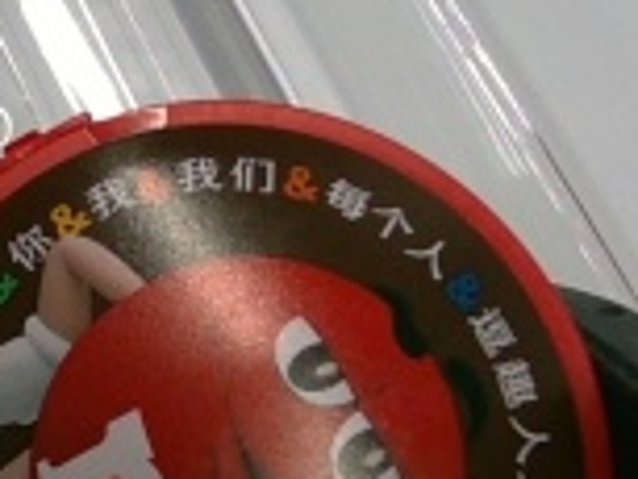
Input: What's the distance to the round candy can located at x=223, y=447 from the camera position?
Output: 7.0 cm.
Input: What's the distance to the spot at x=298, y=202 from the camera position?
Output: 7.3 cm.
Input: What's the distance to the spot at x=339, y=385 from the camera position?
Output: 7.3 cm.
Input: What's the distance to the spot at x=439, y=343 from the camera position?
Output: 7.5 cm.
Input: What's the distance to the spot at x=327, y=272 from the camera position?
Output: 7.3 cm.
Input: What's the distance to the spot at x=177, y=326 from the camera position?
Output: 7.0 cm.
